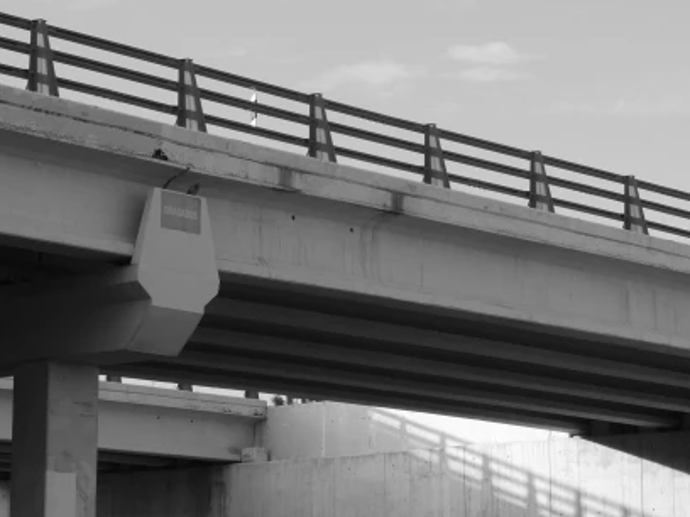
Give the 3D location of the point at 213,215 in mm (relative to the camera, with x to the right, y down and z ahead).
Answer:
(-1692, -557, 23489)

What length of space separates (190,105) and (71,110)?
7.62 feet

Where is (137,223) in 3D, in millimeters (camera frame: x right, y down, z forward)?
(-2579, -431, 22645)

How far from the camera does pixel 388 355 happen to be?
113 feet

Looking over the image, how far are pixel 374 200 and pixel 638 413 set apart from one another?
19.8 metres

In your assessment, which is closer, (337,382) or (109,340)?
(109,340)

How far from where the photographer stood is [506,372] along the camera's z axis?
120ft

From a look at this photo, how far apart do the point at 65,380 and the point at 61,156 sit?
12.2ft

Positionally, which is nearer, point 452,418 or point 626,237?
point 626,237

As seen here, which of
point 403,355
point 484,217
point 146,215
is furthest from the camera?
point 403,355

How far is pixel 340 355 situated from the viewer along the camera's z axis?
33303 mm

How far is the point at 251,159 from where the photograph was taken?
76.7 ft

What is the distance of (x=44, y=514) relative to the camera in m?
23.4

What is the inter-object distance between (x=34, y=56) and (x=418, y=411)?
23.6m

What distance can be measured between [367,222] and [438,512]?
22.0 meters

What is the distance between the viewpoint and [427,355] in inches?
1368

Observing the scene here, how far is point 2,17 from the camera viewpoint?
861 inches

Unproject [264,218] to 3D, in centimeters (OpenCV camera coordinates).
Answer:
(-106, -53, 2410)

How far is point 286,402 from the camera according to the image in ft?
172

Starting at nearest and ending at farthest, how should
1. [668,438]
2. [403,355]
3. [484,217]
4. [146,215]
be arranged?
[146,215] < [484,217] < [403,355] < [668,438]

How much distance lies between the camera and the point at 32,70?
2180cm

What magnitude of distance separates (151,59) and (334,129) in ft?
10.2

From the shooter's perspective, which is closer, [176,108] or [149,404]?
[176,108]
